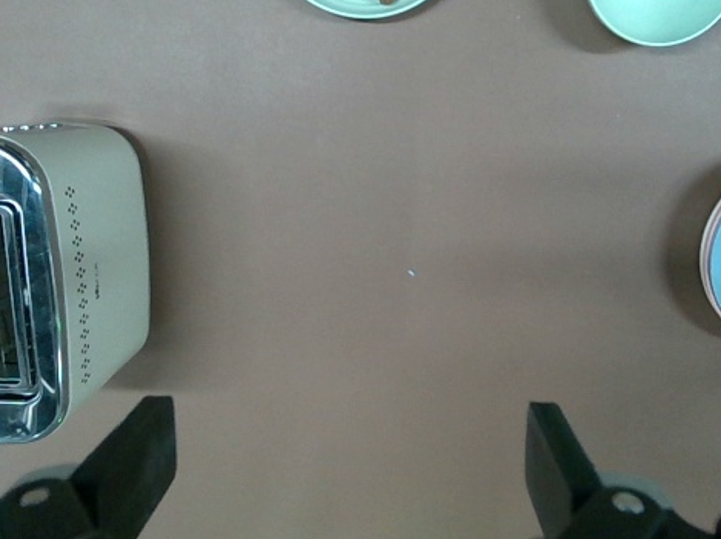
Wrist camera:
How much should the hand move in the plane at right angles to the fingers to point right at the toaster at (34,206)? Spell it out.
left: ten inches / up: two inches
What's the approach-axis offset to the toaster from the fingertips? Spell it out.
eleven inches
